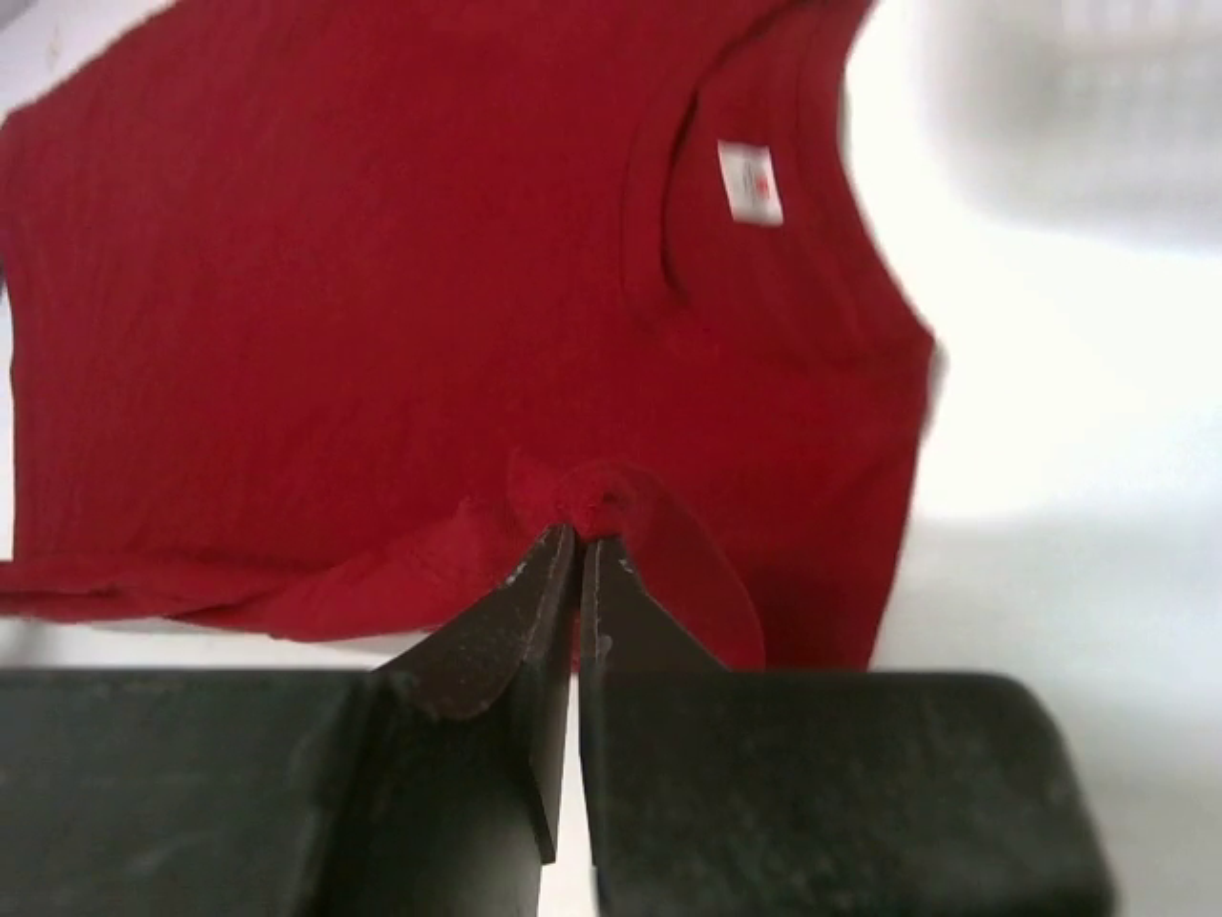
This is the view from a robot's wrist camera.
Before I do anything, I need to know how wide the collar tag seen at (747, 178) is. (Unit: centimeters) 1.9
